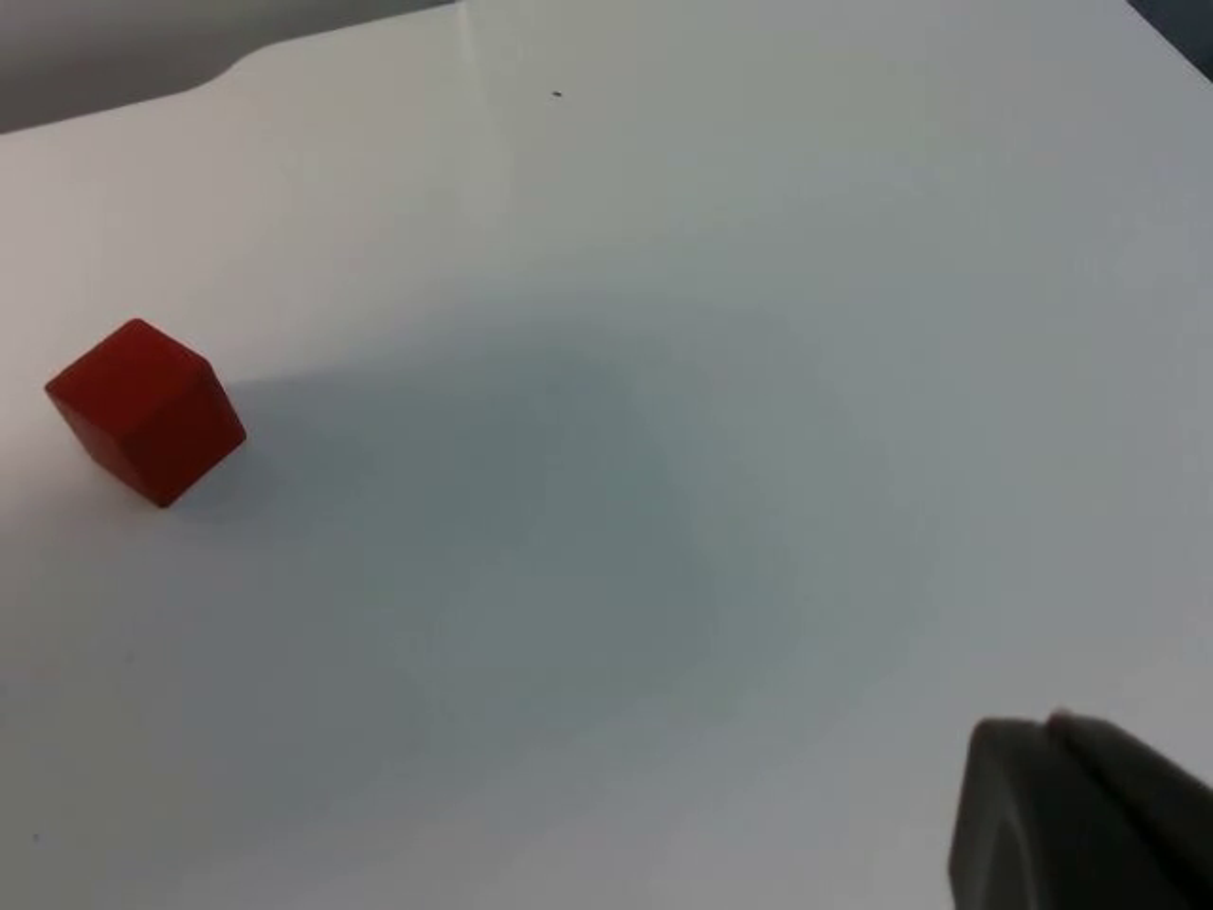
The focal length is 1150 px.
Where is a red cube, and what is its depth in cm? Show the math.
Location: (144, 402)
Opposite edges: (98, 343), (202, 477)
Size in pixels = sqrt((202 - 98)**2 + (477 - 343)**2) = 170 px
Physical size ~ 6.8 cm
Depth = focal length * physical size / size in pixels = 1150 * 6.8 / 170 = 46.0 cm
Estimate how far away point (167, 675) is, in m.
0.45
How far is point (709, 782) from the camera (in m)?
0.40
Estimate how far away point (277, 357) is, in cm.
54.4
